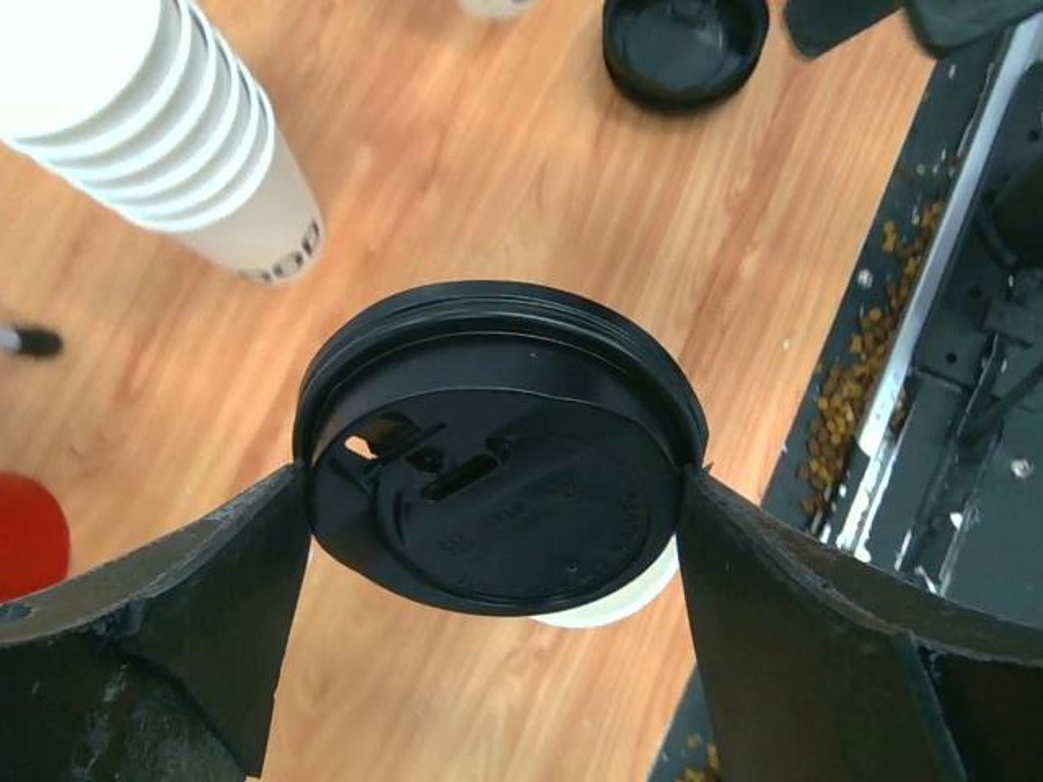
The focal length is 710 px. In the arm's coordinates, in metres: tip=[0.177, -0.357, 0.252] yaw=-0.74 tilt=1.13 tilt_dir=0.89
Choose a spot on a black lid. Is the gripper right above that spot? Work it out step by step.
Black lid: pixel (499, 470)
Spot straight below the gripper: (494, 480)
Error right in the picture ≈ 0.003 m
Error up in the picture ≈ 0.000 m
Picture right, in the arm's axes = (cos(yaw), sin(yaw)) = (cos(-0.74), sin(-0.74)) = (0.738, -0.674)
Picture up, in the arm's axes = (-sin(yaw), cos(yaw)) = (0.674, 0.738)
Move = error right × picture right + error up × picture up = 0.003 × (0.738, -0.674) + 0.000 × (0.674, 0.738) = (0.002, -0.002) m
Goal = tip + move = (0.177, -0.357) + (0.002, -0.002) = (0.179, -0.359) m
Distance to move = √(0.002² + (-0.002)²) = 0.003 m
Lined up (within 0.02 m)? 0.003 < 0.02, so yes
